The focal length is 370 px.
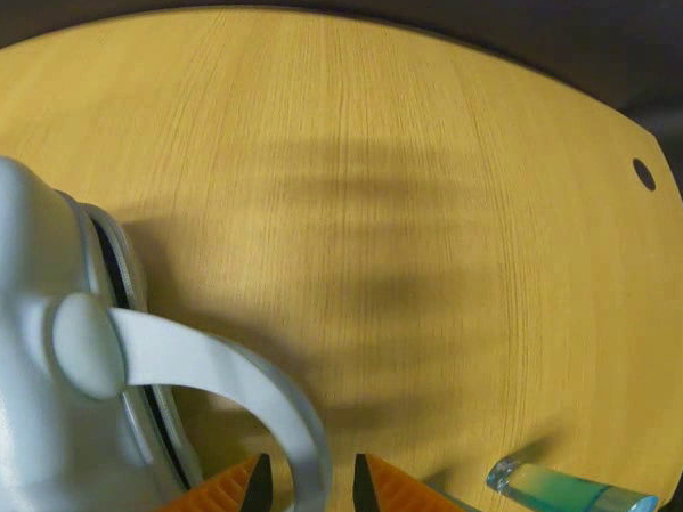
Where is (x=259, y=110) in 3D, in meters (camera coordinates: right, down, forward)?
(-0.060, -0.131, 0.259)

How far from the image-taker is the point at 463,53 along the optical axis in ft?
1.11

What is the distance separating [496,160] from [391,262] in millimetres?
158

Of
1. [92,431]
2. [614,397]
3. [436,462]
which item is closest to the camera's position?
[92,431]

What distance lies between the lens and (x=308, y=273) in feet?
0.76

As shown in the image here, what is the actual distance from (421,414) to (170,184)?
24.9 cm

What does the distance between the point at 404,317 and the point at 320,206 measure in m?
0.10

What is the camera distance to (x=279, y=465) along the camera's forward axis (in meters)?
0.19

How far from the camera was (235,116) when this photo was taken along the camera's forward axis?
25.3 centimetres

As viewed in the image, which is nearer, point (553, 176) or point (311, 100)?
point (311, 100)

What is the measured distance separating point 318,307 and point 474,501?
0.708ft

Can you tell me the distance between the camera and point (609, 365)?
0.28 m

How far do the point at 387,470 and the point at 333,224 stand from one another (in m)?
0.18

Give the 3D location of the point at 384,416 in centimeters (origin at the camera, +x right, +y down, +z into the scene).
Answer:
(3.0, 11.9, 21.7)

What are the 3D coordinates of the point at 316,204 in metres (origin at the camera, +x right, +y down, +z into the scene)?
(-0.017, -0.040, 0.247)

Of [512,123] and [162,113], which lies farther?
[512,123]

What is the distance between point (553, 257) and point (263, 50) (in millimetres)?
327

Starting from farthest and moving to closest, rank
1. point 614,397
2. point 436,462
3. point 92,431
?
point 614,397, point 436,462, point 92,431

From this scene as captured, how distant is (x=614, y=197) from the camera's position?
1.110ft

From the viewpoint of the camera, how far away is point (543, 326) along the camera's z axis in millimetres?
265

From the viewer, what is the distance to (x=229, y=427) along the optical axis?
0.616ft

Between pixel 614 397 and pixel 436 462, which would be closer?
pixel 436 462

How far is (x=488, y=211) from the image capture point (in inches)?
11.04
